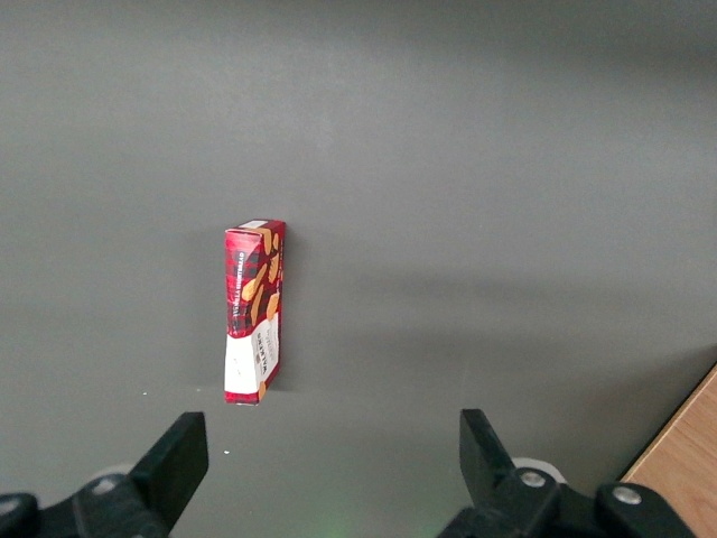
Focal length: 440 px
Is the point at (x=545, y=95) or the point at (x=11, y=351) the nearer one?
The point at (x=545, y=95)

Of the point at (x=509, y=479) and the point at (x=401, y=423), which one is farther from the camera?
The point at (x=401, y=423)

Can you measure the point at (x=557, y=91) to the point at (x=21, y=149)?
0.624 m

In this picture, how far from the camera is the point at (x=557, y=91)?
0.487 m

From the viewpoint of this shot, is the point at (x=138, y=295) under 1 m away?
Yes

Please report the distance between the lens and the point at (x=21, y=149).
0.509 m

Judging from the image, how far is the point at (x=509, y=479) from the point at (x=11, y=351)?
0.693 m

